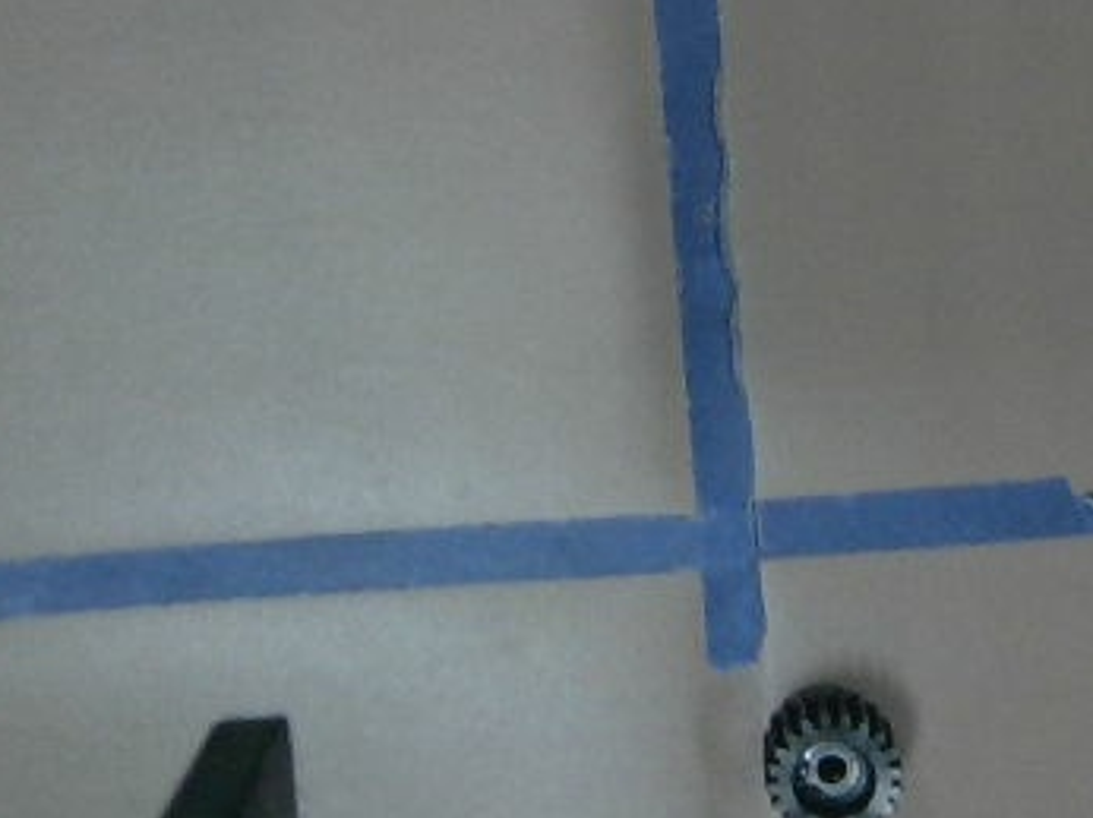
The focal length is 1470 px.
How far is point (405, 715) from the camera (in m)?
0.24
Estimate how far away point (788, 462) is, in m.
0.24
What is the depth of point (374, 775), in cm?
24.7
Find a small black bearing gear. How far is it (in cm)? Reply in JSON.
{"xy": [829, 746], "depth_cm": 23.5}
